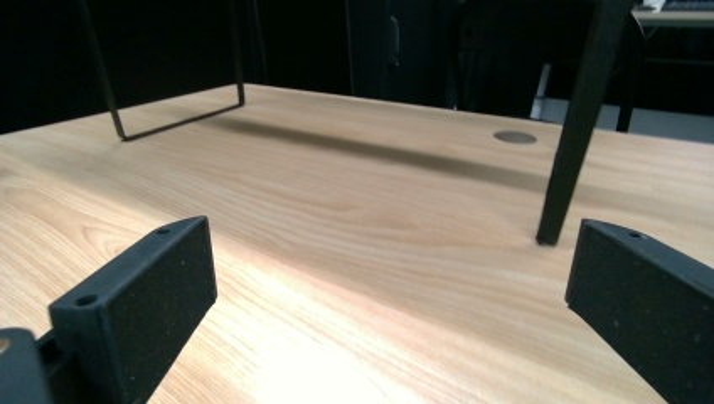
From this vantage point, how far off is the point at column 295, row 24, in metres? Return JSON. -> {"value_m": 1.30}
How much distance separates the camera from the point at column 253, row 34, in metres? Return JSON. -> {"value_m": 1.32}
What's the straight distance from the point at column 295, row 24 over to the point at column 253, row 34, in metres? Return JSON. -> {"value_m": 0.16}
